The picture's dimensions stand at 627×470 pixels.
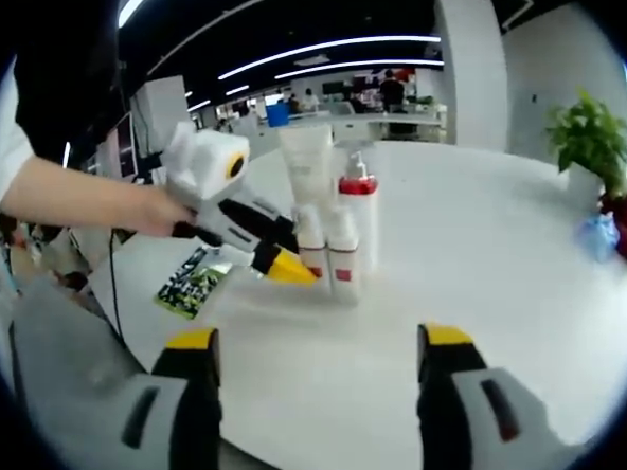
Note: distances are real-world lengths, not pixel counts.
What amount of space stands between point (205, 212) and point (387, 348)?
0.717 ft

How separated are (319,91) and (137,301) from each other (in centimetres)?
569.0

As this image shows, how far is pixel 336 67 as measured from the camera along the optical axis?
422.2cm

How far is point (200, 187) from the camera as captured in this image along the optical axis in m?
0.172

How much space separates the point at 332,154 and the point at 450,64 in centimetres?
278.1

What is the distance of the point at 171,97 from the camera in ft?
10.772

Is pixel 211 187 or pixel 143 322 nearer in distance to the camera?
pixel 211 187

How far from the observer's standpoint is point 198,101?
4.450 meters

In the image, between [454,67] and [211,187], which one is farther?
[454,67]

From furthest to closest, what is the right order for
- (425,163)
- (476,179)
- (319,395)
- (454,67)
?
(454,67) > (425,163) > (476,179) > (319,395)

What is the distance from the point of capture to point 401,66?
3.821m

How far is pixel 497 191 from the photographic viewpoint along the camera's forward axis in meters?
0.421

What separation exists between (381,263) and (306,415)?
8.53 inches

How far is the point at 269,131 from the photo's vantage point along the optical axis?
263.4cm

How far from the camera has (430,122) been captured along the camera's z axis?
2.007 metres

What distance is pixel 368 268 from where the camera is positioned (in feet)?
0.860

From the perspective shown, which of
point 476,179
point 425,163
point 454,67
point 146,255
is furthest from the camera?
point 454,67

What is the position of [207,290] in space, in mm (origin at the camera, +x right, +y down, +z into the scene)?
(-158, 83, 294)

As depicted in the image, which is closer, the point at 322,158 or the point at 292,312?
the point at 322,158

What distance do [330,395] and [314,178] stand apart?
0.214 m

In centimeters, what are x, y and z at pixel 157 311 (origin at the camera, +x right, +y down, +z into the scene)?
(-24.2, 12.0, 26.5)

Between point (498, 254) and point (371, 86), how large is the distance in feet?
16.112

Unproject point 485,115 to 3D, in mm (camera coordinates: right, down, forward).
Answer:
(1952, -1349, 1667)
